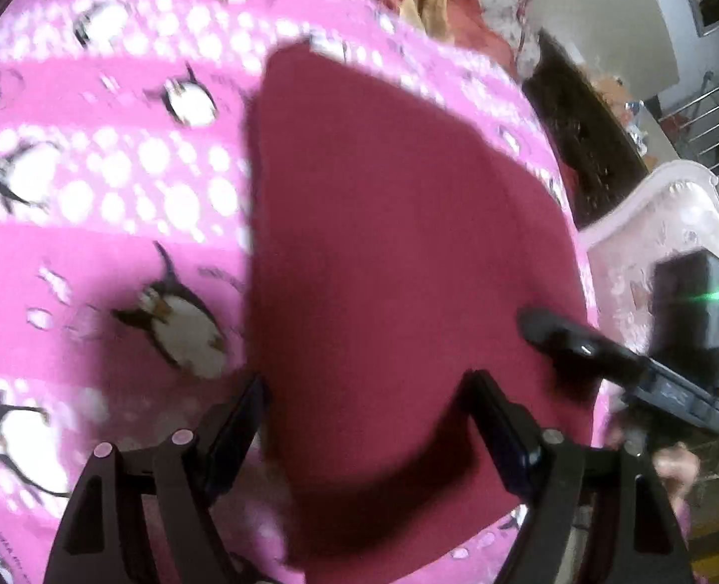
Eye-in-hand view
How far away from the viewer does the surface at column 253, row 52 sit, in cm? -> 16.4 centimetres
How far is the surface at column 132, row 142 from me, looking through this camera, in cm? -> 11.9 centimetres
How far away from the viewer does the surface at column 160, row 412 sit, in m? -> 0.100 metres
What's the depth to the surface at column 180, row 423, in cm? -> 10.3 centimetres
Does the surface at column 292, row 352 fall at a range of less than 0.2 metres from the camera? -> yep
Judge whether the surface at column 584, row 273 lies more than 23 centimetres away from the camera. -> yep
